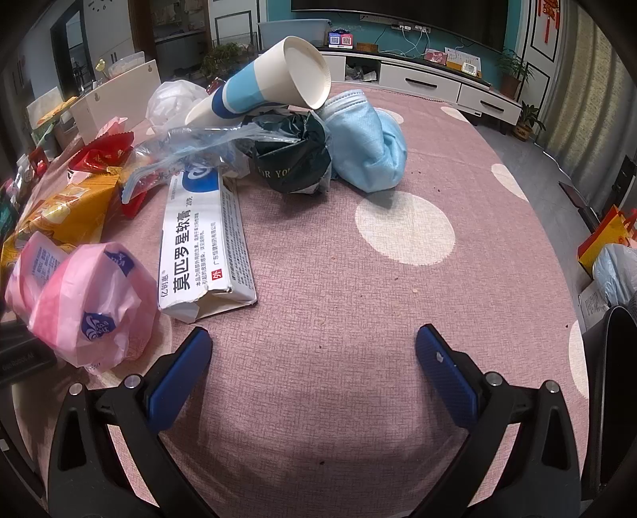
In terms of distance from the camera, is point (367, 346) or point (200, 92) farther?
point (200, 92)

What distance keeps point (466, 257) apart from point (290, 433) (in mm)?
147

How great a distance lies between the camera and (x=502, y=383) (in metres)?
0.057

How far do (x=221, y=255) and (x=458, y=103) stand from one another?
201.3 centimetres

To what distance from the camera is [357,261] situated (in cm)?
14.1

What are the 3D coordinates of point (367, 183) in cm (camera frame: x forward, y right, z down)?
(15.8, 3.5, -5.1)

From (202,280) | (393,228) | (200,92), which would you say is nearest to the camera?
(202,280)

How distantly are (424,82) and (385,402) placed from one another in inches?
75.26

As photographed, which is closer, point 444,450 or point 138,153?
point 444,450

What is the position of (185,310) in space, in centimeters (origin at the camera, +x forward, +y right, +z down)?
(10.7, -6.4, 2.6)

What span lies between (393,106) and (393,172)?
0.845 ft

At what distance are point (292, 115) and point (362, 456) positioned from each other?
181 mm

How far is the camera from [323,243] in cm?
14.9

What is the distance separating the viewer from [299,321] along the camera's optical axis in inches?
4.71

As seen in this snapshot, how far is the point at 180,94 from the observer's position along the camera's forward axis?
6.32 inches

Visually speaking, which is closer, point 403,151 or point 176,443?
point 176,443

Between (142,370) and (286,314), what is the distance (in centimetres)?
8.8

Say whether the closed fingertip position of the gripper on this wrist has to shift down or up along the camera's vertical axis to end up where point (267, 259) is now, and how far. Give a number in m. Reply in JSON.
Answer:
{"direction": "up", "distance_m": 0.036}

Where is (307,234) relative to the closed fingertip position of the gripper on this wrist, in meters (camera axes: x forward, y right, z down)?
(0.024, -0.006, -0.051)

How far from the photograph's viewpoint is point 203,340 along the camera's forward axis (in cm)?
10.2

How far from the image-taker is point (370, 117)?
13.7cm

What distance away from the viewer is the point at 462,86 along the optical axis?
1.214 metres

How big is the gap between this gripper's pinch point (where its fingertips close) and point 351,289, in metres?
0.027

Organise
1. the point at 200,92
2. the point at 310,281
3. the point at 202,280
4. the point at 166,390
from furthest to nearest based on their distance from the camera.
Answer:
the point at 200,92
the point at 310,281
the point at 202,280
the point at 166,390

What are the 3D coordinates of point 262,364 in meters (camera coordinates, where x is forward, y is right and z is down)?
(0.106, -0.025, 0.050)

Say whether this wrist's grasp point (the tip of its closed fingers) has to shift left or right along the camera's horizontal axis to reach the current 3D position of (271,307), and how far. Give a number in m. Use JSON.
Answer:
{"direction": "left", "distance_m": 0.024}

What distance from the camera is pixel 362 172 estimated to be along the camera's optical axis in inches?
6.08
